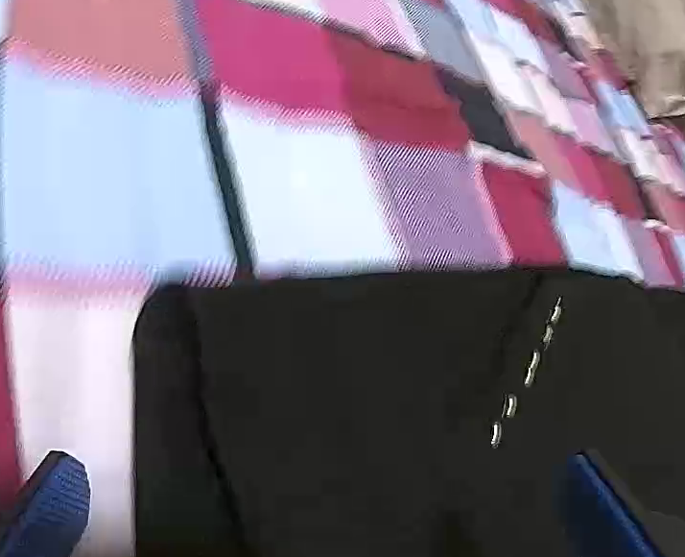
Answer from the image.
- Find the checked bedspread and give the pixel. Answer in JSON.
- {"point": [34, 34]}
- Distance of the spot at (59, 145) from the lens (meters)? Roughly is fine. Answer in JSON.
- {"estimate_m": 0.12}
- What distance is the spot at (406, 350) from the camera at (meters)? Roughly is fine. Answer in JSON.
- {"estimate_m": 0.16}
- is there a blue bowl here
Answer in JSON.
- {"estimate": false}
